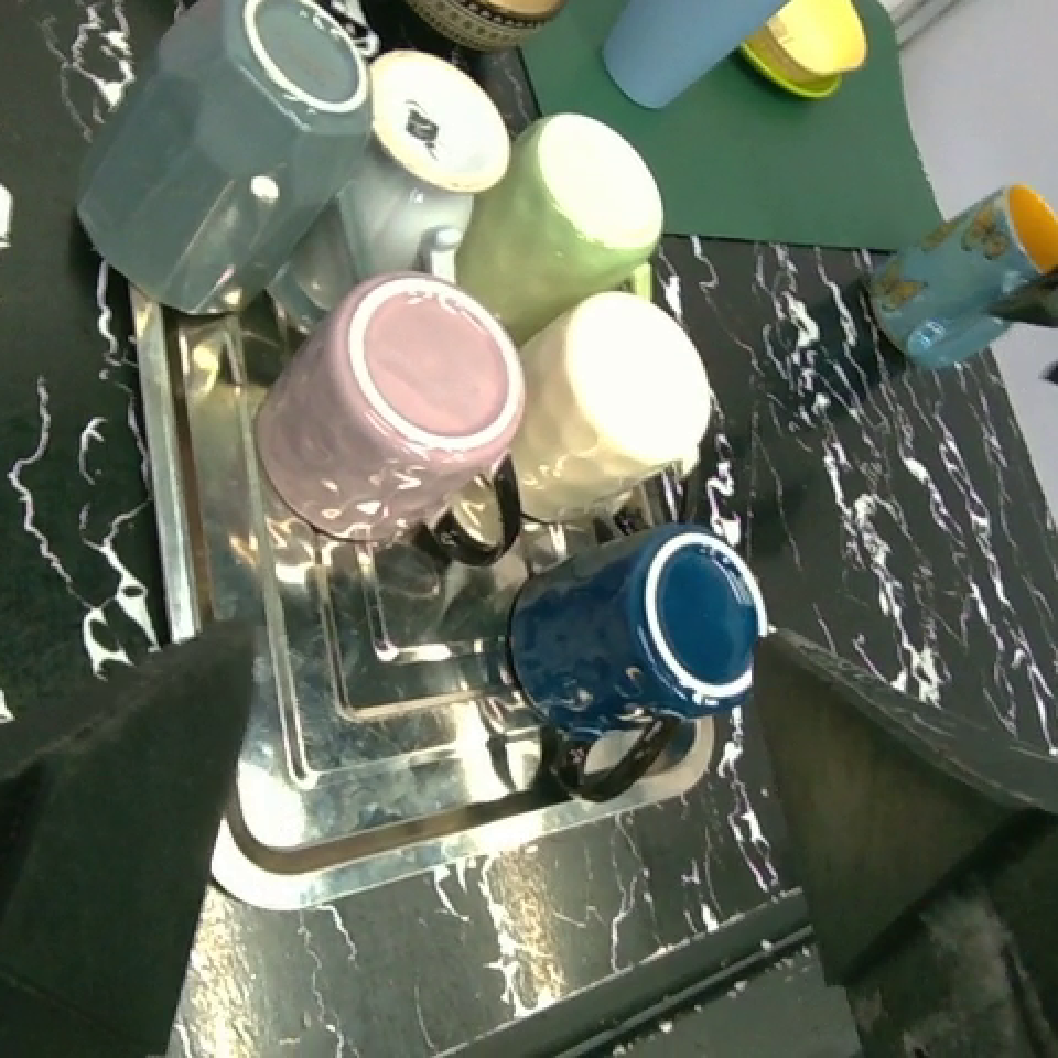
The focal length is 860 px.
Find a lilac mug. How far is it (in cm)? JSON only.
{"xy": [395, 408], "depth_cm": 30.7}
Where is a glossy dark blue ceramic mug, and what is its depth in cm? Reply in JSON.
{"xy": [635, 638], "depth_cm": 34.1}
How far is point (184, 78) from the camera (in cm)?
28.3
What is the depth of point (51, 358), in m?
0.334
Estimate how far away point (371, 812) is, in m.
0.348
